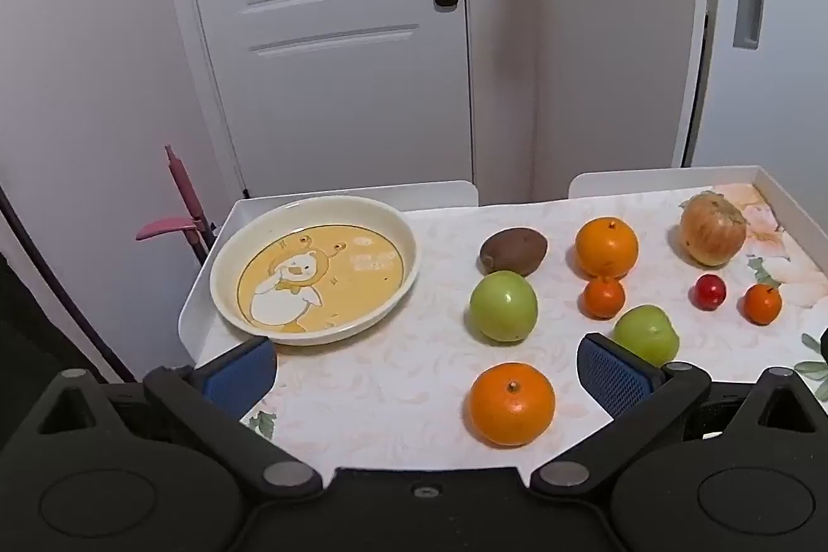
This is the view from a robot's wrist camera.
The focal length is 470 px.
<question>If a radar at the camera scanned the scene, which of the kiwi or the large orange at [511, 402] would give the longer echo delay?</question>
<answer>the kiwi</answer>
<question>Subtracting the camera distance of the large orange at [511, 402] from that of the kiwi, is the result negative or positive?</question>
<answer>positive</answer>
